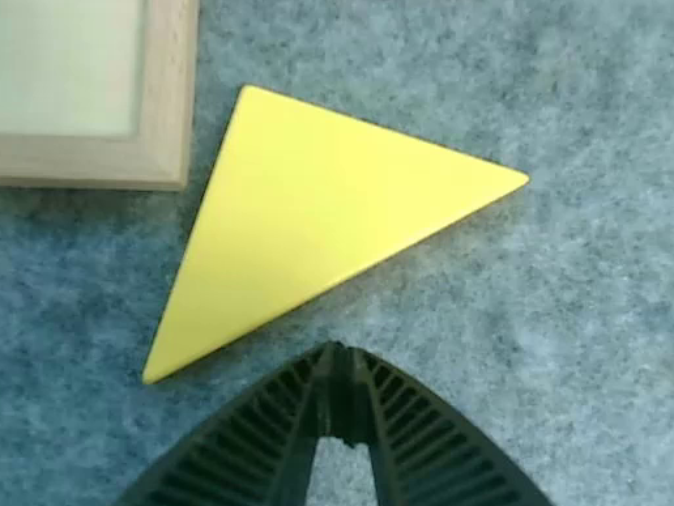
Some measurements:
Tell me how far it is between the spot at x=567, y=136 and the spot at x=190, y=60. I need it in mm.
distance from the spot at x=567, y=136 to the spot at x=190, y=60 is roughly 91 millimetres
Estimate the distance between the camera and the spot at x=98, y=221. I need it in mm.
In this image, the depth of the spot at x=98, y=221 is roughly 136 millimetres.
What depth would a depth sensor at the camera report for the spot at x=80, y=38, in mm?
Along the camera's viewing axis, the spot at x=80, y=38 is 138 millimetres out.
